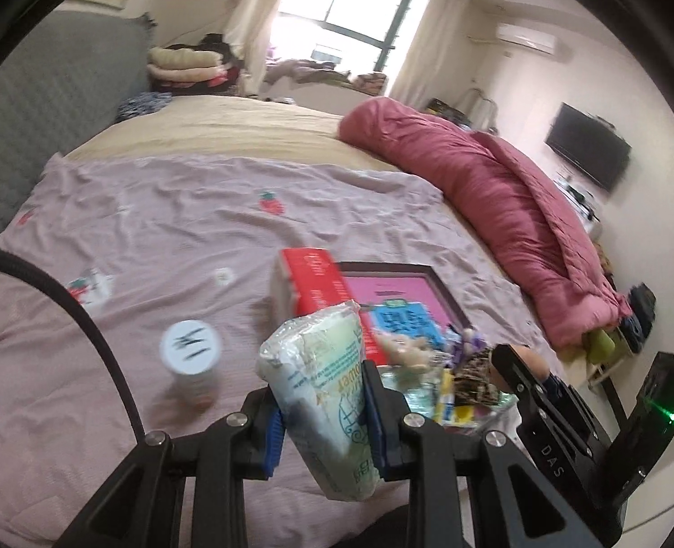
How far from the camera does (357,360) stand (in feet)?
0.347

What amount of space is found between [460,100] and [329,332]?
391.0 centimetres

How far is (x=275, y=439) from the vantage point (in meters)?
0.074

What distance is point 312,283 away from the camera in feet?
1.002

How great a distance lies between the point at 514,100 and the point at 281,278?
129.76 inches

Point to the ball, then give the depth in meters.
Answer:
(531, 360), 0.157 meters

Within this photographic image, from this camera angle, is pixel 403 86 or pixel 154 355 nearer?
pixel 154 355

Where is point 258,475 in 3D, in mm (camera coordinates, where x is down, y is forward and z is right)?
(55, 59, -22)

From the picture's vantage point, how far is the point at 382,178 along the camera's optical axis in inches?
30.51

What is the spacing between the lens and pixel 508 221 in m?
0.708

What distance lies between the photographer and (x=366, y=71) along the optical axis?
253.2 centimetres

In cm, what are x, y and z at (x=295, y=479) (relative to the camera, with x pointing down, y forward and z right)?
(19.9, 21.3, -3.9)

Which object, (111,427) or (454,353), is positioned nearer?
(111,427)

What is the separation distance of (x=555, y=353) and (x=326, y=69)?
310.3cm

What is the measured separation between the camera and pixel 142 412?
20.8 cm

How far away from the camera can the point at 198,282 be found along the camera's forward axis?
0.347 meters

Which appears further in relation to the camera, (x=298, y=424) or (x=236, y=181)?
(x=236, y=181)

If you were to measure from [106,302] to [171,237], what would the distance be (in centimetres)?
16.8
